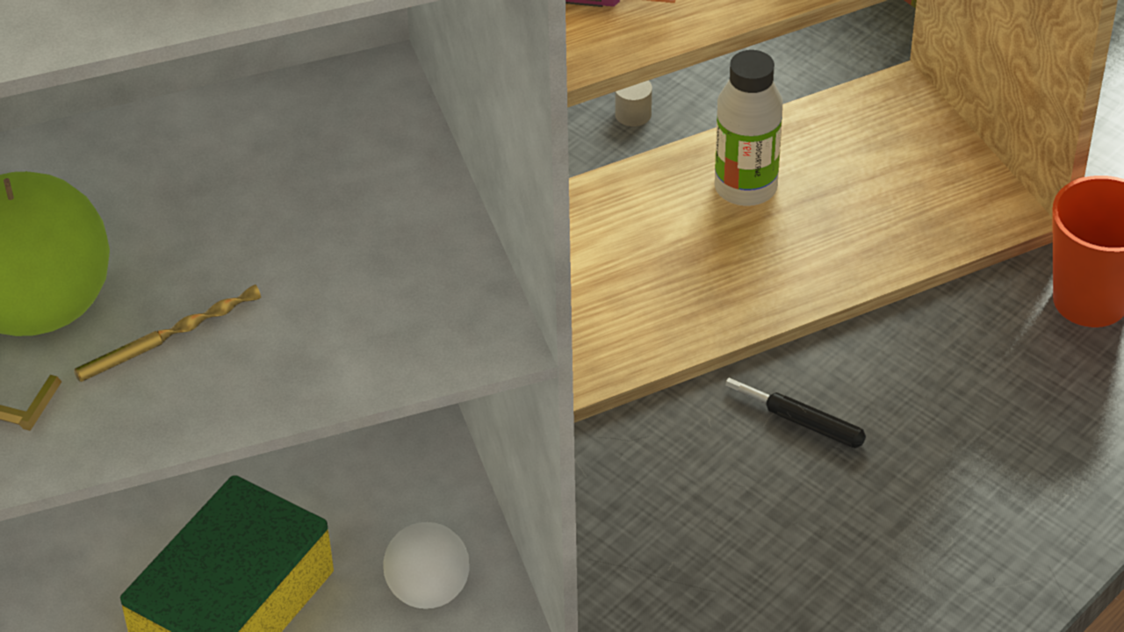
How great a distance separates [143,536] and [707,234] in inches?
22.60

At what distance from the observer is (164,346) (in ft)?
3.491

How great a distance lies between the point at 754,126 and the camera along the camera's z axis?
168.3cm

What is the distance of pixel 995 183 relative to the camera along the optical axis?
174.9cm

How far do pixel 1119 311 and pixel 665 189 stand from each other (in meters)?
0.326

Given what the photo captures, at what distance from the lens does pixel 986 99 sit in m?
1.754

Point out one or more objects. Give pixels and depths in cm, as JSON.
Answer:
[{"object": "bottle", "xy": [748, 131], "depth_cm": 168.6}, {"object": "cylinder", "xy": [634, 104], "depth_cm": 179.9}]

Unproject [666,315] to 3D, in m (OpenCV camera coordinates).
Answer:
(0.070, 0.000, 1.665)

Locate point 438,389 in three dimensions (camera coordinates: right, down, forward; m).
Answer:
(-0.052, 0.031, 1.044)

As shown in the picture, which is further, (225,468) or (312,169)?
(225,468)

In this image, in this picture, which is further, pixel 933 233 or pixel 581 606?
pixel 933 233

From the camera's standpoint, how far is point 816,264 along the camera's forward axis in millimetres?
1696

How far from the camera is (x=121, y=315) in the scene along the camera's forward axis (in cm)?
107.7

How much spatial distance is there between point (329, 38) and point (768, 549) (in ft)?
1.678

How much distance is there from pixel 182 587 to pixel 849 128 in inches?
29.99

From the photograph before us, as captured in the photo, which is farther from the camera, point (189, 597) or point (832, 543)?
point (832, 543)

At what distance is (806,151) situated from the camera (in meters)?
1.775

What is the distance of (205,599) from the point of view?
46.86 inches
